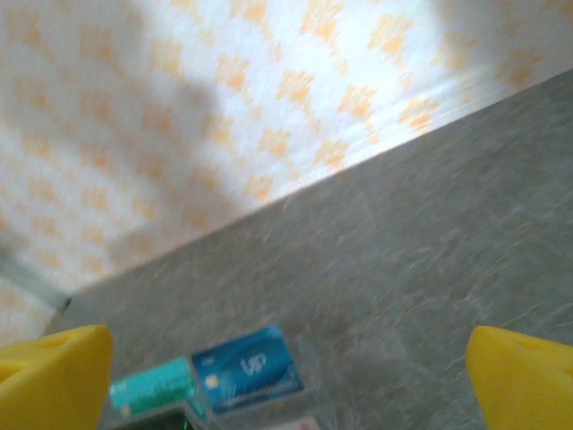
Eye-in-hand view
the bright blue credit card at (247, 369) range from camera	27.8 centimetres
the spot at pixel (17, 287) range from camera	75.4 centimetres
the teal-green card at (154, 387) range from camera	30.4 centimetres
the spot at pixel (98, 356) range from camera	8.6 centimetres
the spot at pixel (319, 305) range from camera	41.0 centimetres
